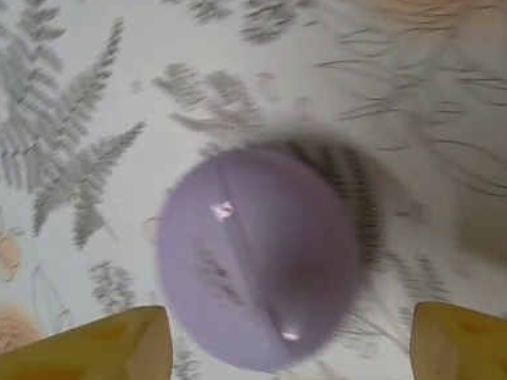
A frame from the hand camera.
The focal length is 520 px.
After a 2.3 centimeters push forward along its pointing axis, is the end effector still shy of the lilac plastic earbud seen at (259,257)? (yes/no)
no

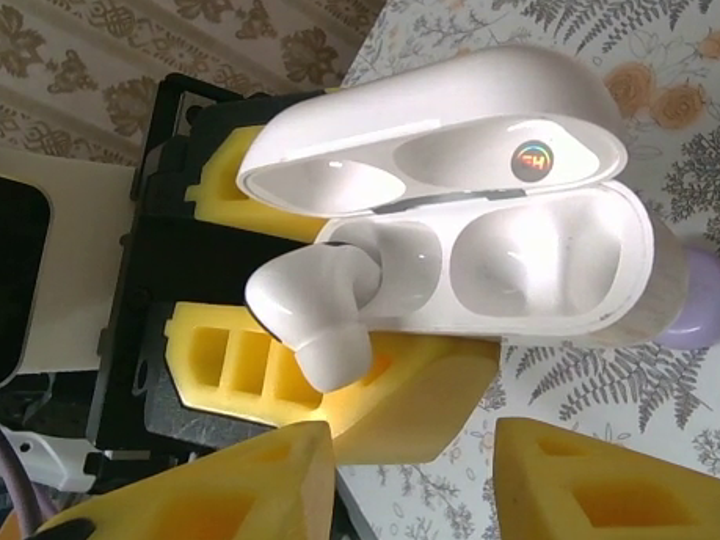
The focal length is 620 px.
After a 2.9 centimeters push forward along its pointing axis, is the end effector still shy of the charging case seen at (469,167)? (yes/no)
no

